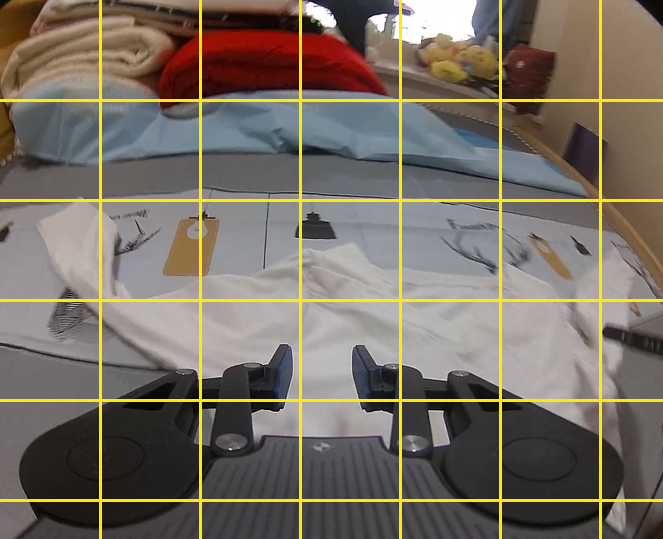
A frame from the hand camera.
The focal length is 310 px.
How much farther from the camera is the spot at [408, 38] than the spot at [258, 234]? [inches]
44.7 inches
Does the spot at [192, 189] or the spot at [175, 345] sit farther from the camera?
the spot at [192, 189]
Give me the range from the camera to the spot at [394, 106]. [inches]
23.9 inches
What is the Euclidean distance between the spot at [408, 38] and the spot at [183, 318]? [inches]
85.9 inches
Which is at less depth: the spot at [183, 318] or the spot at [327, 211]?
the spot at [183, 318]
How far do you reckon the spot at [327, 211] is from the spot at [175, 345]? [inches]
11.7 inches
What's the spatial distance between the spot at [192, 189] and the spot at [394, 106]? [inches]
18.5 inches
